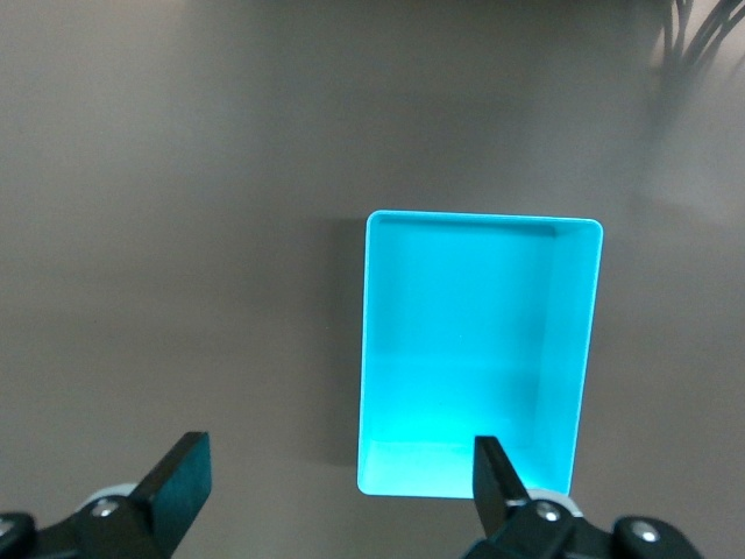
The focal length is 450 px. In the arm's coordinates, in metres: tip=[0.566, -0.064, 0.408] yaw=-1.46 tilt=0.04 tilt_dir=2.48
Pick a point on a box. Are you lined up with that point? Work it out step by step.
Box: at (480, 302)
Going straight down, the gripper lands at: (373, 281)
Gap right in the image ≈ 0.135 m
Gap up in the image ≈ -0.028 m
Image right, in the arm's axes = (cos(yaw), sin(yaw)) = (cos(-1.46), sin(-1.46)) = (0.111, -0.994)
Image up, in the arm's axes = (-sin(yaw), cos(yaw)) = (0.994, 0.111)
Move = gap right × image right + gap up × image up = 0.135 × (0.111, -0.994) + (-0.028) × (0.994, 0.111) = (-0.013, -0.137) m
Goal = tip + move = (0.566, -0.064) + (-0.013, -0.137) = (0.553, -0.201) m
Distance to move = √((-0.013)² + (-0.137)²) = 0.138 m
Lined up (within 0.02 m)? 0.138 ≥ 0.02, so no
